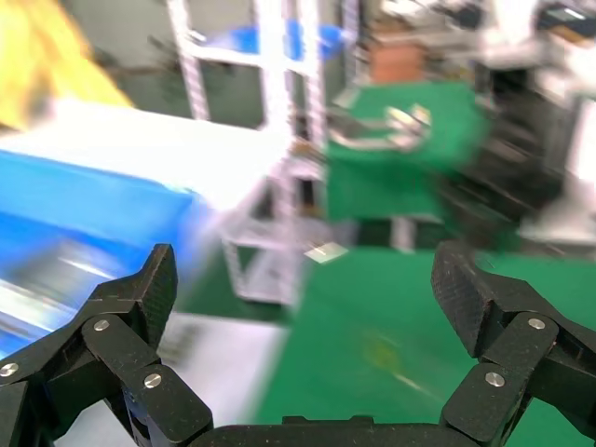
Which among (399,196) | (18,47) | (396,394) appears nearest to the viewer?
(396,394)

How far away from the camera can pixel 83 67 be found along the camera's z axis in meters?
1.063

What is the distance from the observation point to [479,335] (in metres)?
0.127

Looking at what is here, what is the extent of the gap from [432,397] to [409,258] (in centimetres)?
31.0

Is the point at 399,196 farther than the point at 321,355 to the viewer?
Yes

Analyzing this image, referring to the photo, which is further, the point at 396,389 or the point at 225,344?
the point at 225,344

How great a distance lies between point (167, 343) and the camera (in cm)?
71.9

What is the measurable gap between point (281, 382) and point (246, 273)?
146.4cm

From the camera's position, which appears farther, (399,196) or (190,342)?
(399,196)

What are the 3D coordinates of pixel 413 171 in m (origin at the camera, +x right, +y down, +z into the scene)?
(0.390, -0.176, 1.411)

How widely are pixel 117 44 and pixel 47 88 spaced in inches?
165.97

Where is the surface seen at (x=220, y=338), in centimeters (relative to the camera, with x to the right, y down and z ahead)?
(-14.4, 21.2, 73.7)

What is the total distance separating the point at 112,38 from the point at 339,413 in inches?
203.94

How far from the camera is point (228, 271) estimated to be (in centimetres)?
203.6

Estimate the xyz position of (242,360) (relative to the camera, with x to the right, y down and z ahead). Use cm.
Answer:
(-9.7, 23.8, 69.4)

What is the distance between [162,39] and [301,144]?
391.1 centimetres

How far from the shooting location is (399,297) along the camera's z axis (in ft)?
2.277

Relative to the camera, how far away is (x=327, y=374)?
55.6 cm

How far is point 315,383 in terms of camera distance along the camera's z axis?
54.4 cm

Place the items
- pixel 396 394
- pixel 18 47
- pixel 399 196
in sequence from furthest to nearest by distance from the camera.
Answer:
pixel 399 196 > pixel 18 47 > pixel 396 394

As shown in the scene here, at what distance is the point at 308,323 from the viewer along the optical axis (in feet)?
2.113

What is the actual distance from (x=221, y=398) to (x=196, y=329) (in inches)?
6.46

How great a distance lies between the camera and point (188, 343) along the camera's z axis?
2.362 feet
